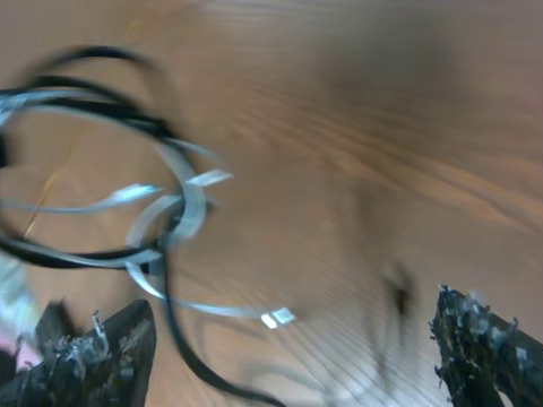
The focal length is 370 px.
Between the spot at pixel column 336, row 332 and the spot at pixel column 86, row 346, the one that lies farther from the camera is the spot at pixel column 336, row 332.
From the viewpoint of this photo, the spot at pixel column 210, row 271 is 44.5 cm away.
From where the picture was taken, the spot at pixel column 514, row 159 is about 26.9 cm away.
